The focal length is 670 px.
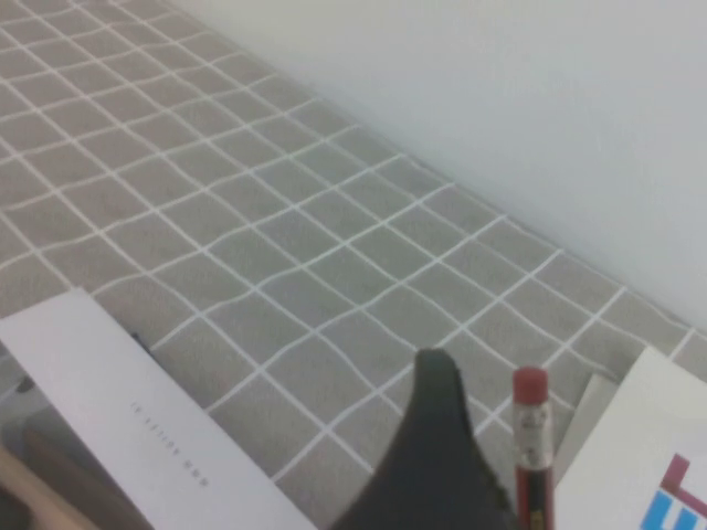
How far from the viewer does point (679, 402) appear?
14.28 inches

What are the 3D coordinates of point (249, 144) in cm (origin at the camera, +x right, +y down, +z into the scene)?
(-6.9, -9.3, 48.5)

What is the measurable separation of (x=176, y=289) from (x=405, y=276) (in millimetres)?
134

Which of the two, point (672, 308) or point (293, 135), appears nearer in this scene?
point (672, 308)

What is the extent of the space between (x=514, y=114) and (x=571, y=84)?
45mm

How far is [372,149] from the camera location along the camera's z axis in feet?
1.661

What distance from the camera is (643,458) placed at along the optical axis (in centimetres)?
33.1

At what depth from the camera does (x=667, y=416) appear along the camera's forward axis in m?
0.353

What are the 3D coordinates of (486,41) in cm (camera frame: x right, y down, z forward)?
(9.2, -15.0, 43.5)

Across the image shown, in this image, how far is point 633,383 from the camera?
36.6 centimetres

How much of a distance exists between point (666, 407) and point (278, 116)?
336mm

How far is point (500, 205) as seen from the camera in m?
0.481

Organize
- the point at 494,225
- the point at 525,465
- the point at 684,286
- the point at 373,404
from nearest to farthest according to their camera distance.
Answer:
the point at 525,465
the point at 373,404
the point at 684,286
the point at 494,225

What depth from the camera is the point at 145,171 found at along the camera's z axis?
44.0 cm

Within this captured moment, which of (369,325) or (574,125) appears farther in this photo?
(574,125)

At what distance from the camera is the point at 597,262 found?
446 mm

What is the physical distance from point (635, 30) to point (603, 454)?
227mm

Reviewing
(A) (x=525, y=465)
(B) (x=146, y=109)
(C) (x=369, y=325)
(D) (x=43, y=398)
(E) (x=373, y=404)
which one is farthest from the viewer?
(B) (x=146, y=109)

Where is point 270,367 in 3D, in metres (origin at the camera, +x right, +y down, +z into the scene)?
(-0.037, 0.047, 0.331)

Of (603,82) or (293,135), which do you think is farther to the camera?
(293,135)

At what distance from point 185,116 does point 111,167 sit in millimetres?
84

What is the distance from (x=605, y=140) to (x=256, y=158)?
23.0cm

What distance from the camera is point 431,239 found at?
0.434 metres
